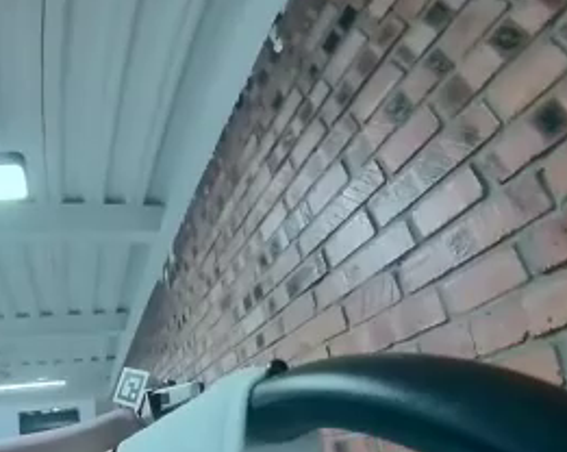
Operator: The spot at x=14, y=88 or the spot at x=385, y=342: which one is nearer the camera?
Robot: The spot at x=385, y=342 is closer to the camera.
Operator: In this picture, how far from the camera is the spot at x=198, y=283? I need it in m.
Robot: Roughly 1.214 m from the viewpoint.
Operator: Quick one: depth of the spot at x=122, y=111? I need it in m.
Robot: Somewhere near 1.414 m.
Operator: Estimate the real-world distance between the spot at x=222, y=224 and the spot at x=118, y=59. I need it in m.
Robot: My estimate is 0.807 m.
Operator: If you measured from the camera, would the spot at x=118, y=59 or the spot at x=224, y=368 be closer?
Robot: the spot at x=224, y=368
